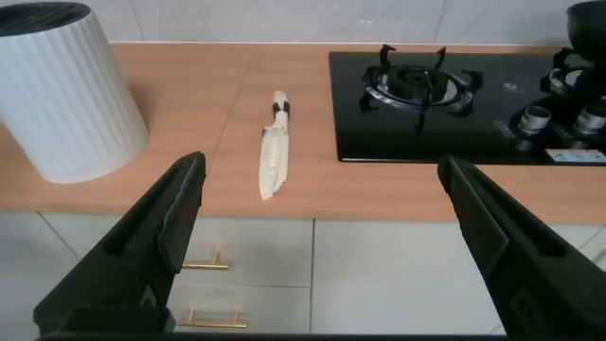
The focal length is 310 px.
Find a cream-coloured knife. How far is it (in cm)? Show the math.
Location: (273, 147)
Edges: (260, 145), (288, 146)
Size in pixels = √((288 - 260)² + (146 - 145)²) = 28 px
True size ≈ 4.4 cm
Depth = focal length · true size / size in pixels = 310 · 4.4 / 28 = 48.7 cm
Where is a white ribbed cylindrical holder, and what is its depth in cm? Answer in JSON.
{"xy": [69, 90], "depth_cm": 36.3}
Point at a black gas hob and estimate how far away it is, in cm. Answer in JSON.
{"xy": [454, 90], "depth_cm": 61.5}
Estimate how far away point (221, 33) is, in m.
0.841
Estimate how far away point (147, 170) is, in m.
0.450
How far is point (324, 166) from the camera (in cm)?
45.9
